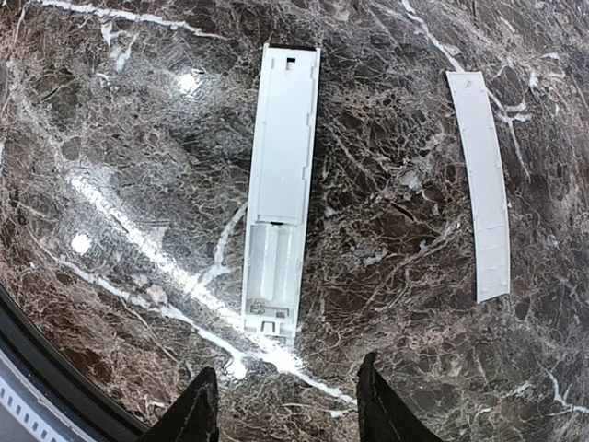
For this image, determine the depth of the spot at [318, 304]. 0.177 metres
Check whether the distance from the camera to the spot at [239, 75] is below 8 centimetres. Nope
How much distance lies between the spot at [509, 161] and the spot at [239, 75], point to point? 0.182 metres
